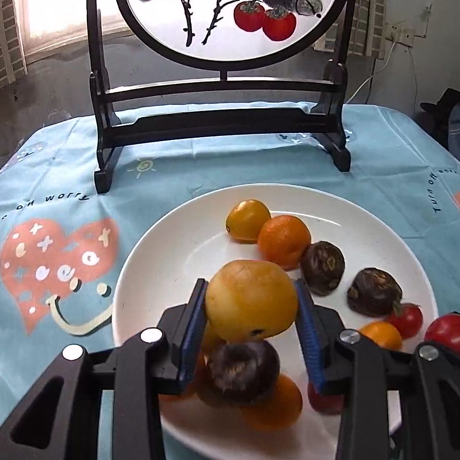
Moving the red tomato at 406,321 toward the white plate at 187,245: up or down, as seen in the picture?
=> up
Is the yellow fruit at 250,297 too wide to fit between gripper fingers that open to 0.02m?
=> yep
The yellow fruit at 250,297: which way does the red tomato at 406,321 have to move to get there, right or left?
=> left
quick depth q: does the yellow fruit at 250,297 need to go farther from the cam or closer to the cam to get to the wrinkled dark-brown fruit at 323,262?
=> farther
